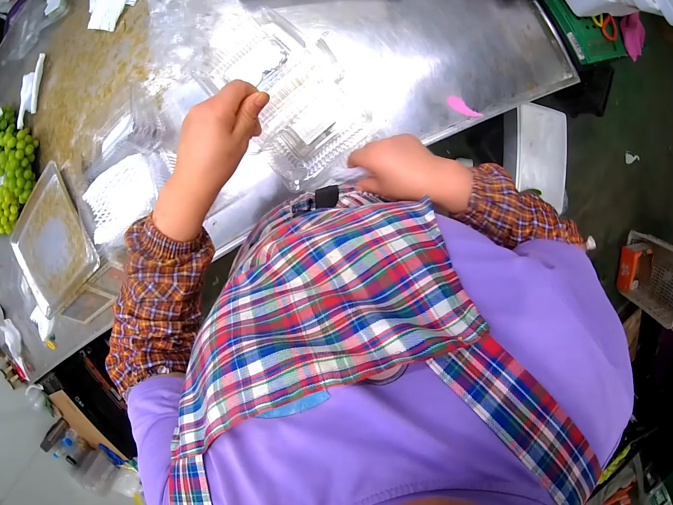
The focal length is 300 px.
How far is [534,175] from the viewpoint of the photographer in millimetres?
923

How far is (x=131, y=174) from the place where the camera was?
36.5 cm

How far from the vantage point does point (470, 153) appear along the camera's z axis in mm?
1063

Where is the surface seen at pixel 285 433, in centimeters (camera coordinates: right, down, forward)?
(-2.9, 10.9, 15.4)

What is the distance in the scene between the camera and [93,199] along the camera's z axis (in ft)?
1.185

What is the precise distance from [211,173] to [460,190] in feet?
0.827

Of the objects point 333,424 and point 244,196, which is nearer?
point 333,424

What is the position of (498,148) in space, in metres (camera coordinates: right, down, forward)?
(0.637, -0.405, 0.982)

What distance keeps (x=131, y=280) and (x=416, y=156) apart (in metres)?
0.337

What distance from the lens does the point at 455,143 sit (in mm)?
1083

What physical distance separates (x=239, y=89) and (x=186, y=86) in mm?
306

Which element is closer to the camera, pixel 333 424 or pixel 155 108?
pixel 333 424

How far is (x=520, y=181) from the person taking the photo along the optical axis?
2.934 ft

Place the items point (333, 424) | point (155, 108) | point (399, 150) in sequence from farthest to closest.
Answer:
point (155, 108)
point (399, 150)
point (333, 424)

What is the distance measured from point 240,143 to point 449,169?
0.723 ft

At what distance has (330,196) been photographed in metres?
0.386

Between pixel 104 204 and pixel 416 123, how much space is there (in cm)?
52.7

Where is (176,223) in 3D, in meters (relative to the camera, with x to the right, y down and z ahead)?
(-0.142, -0.027, 0.238)

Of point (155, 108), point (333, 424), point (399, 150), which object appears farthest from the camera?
point (155, 108)

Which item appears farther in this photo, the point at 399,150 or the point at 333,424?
the point at 399,150

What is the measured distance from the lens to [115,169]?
35.2 cm

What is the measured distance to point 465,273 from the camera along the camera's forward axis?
7.36 inches

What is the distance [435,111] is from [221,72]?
1.174ft
